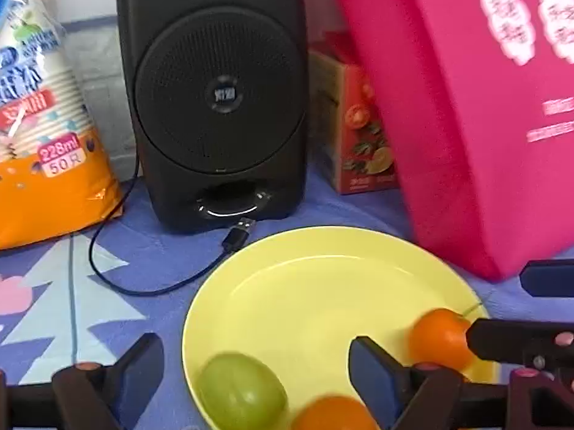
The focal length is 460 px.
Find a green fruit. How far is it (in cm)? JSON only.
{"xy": [242, 394], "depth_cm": 21.0}
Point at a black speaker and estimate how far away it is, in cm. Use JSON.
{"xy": [213, 74], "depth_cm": 28.5}
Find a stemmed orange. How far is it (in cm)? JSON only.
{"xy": [439, 339], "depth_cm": 22.5}
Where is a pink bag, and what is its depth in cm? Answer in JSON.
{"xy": [481, 62], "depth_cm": 26.4}
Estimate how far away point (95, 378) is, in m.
0.098
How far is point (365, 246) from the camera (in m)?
0.313
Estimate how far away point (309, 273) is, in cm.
30.8
